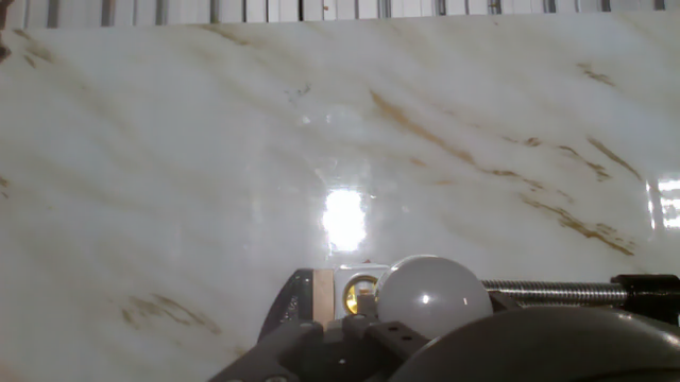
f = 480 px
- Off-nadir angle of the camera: 10°
